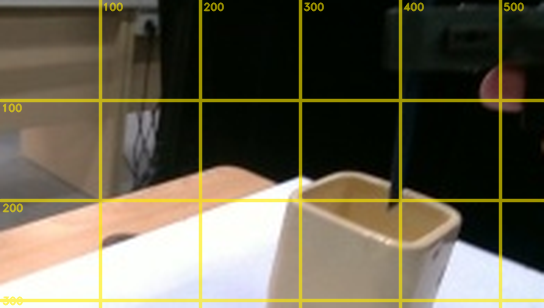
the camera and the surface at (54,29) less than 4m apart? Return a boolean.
True

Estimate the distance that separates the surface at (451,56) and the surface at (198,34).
1.33m

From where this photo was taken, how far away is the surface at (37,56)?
1.70m

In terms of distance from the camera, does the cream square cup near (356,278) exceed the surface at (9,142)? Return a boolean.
False

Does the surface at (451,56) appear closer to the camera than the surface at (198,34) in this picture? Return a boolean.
True

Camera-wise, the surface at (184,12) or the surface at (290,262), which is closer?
The surface at (290,262)

